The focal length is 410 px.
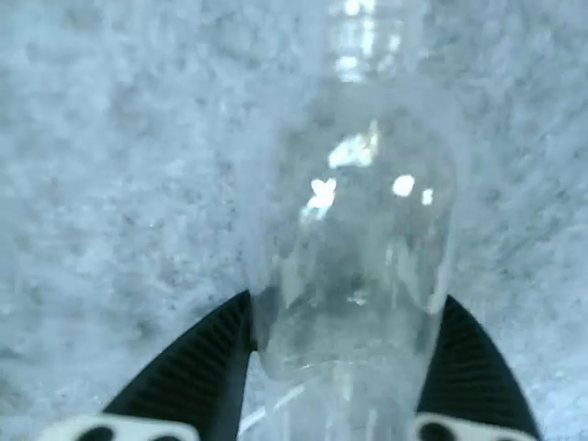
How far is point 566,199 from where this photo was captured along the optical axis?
0.112 metres

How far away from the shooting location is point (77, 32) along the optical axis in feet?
0.230

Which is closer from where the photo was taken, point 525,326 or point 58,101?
point 58,101

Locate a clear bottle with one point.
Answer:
(357, 229)

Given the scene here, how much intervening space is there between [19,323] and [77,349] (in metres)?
0.015

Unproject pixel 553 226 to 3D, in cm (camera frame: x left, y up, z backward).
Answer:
(-7.0, -0.2, -11.6)

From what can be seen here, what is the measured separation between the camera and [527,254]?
0.395 feet

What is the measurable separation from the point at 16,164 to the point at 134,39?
1.33 inches

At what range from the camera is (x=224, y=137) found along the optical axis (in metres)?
0.085

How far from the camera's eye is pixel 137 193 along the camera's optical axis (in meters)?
0.087

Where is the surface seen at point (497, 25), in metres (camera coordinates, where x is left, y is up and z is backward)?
(-0.039, 0.039, -0.083)

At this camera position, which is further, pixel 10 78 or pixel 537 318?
pixel 537 318

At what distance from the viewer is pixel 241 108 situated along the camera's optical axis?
0.082 metres

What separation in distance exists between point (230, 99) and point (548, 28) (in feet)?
0.220

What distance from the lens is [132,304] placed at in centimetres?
10.3

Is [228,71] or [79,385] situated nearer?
[228,71]

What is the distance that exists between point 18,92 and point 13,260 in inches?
1.49

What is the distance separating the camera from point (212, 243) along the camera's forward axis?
9.8 cm
